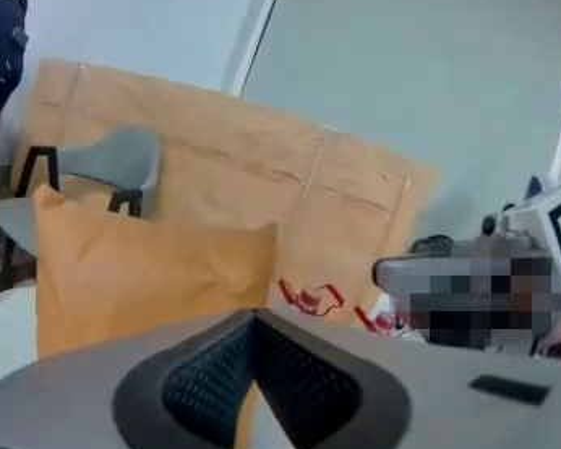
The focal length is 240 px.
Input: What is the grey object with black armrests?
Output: It is a chair.
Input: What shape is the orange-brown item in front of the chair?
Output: It is roughly rectangular, with pointed upper corners.
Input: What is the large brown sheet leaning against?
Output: The wall.
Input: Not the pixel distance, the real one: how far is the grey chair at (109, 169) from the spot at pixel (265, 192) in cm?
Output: 64.2 cm
